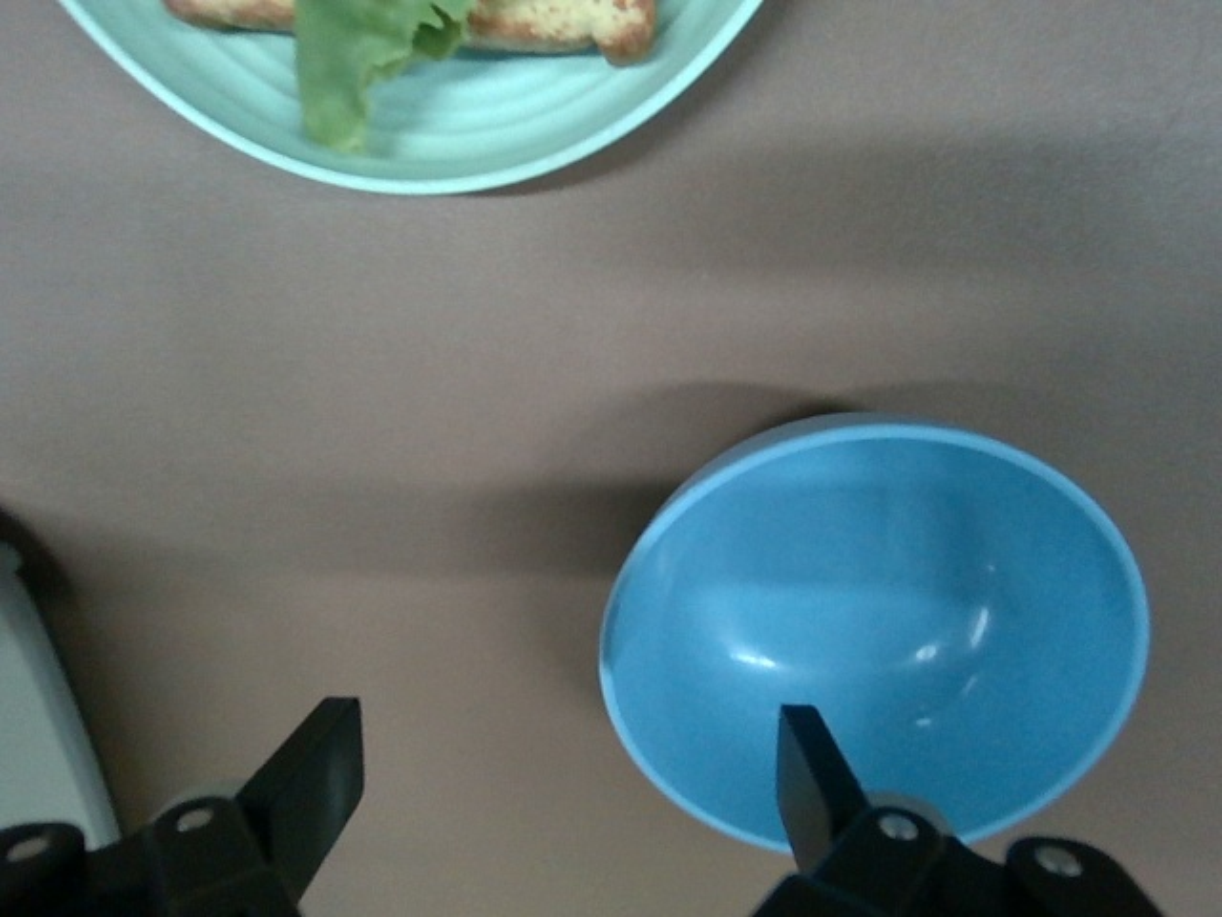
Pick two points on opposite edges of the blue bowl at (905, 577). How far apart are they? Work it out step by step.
Physical span ~ 13.4 cm
Edge pixels: (602, 640), (1146, 618)
Span in pixels = sqrt((1146 - 602)**2 + (640 - 618)**2) = 544 px
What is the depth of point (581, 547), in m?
0.25
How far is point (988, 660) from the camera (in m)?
0.23
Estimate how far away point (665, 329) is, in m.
0.22
